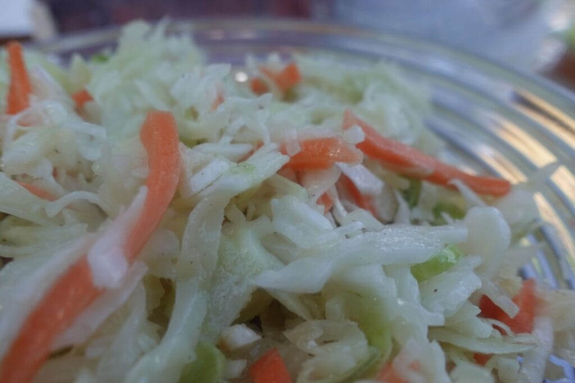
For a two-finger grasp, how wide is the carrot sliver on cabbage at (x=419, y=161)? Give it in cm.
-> 0.6 cm.
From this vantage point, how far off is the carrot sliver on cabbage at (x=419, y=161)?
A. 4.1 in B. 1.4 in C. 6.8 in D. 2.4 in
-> C.
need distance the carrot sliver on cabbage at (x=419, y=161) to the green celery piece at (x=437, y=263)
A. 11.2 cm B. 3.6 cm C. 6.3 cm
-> B.
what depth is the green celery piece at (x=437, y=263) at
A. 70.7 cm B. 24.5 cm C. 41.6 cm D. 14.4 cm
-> D.
